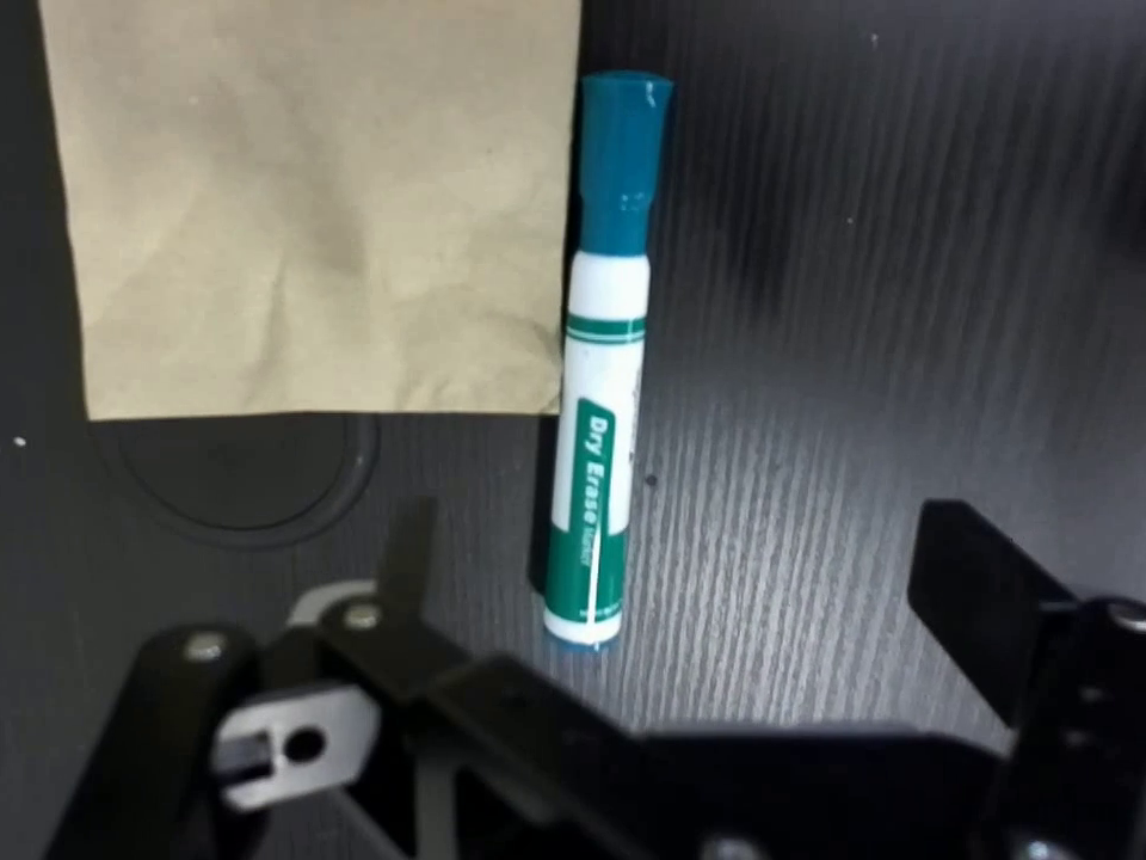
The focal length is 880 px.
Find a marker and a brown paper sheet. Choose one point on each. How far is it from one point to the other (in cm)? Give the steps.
Marker: at (601, 358), depth ≈ 18.9 cm
Brown paper sheet: at (324, 216), depth ≈ 19.3 cm
Gap in the image plane ≈ 6.8 cm
Depth gap = 19.3 − 18.9 = 0.4 cm
Straight-line distance = √(gap in the image plane² + depth gap²) = √(6.8² + 0.4²) = 6.8 cm
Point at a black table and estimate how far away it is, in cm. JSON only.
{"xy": [815, 455], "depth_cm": 22.0}
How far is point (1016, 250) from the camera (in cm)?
19.9
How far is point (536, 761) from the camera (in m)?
0.082
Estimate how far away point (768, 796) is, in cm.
8.5
